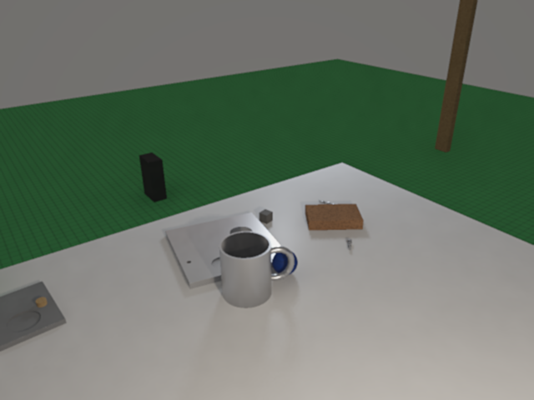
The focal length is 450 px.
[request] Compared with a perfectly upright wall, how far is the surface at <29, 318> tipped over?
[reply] 90°
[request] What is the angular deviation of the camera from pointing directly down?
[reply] 63°
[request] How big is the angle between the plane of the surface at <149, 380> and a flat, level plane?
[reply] 0°
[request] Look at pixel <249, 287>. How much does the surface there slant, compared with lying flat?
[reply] 90°
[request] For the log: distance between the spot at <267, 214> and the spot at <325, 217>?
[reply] 12 centimetres
